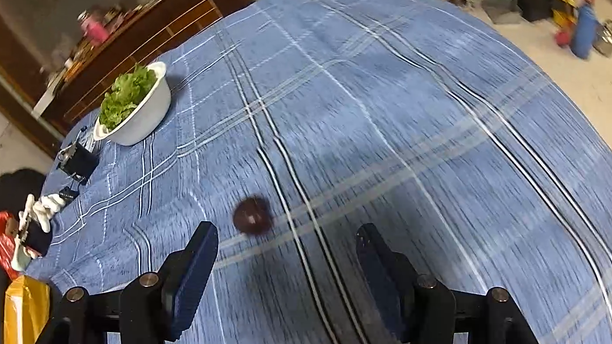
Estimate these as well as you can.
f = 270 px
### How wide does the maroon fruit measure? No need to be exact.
1in

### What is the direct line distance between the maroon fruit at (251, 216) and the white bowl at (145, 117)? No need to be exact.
9in

